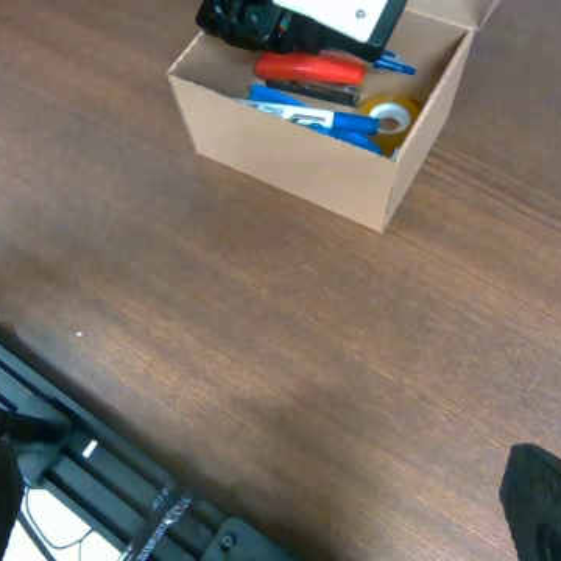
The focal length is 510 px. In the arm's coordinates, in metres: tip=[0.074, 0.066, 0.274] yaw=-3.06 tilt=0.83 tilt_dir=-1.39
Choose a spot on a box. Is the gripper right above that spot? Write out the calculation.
Box: at (338, 176)
Going straight down, the gripper lands at: (307, 484)
Error right in the picture ~ 0.030 m
Error up in the picture ~ 0.216 m
Picture right, in the arm's axes = (cos(yaw), sin(yaw)) = (cos(-3.06), sin(-3.06)) = (-0.997, -0.082)
Picture up, in the arm's axes = (-sin(yaw), cos(yaw)) = (0.082, -0.997)
Move = error right * picture right + error up * picture up = 0.030 * (-0.997, -0.082) + 0.216 * (0.082, -0.997) = (-0.012, -0.218) m
Target = tip + move = (0.074, 0.066) + (-0.012, -0.218) = (0.062, -0.152) m
Length of the move = sqrt((-0.012)**2 + (-0.218)**2) = 0.218 m
Lined up (within 0.02 m)? 0.218 >= 0.02, so no
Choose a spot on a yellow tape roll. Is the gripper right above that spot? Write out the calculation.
Yellow tape roll: at (395, 109)
Going straight down, the gripper lands at: (307, 484)
Error right in the picture ~ 0.085 m
Error up in the picture ~ 0.312 m
Picture right, in the arm's axes = (cos(yaw), sin(yaw)) = (cos(-3.06), sin(-3.06)) = (-0.997, -0.082)
Picture up, in the arm's axes = (-sin(yaw), cos(yaw)) = (0.082, -0.997)
Move = error right * picture right + error up * picture up = 0.085 * (-0.997, -0.082) + 0.312 * (0.082, -0.997) = (-0.059, -0.318) m
Target = tip + move = (0.074, 0.066) + (-0.059, -0.318) = (0.015, -0.252) m
Length of the move = sqrt((-0.059)**2 + (-0.318)**2) = 0.323 m
Lined up (within 0.02 m)? 0.323 >= 0.02, so no
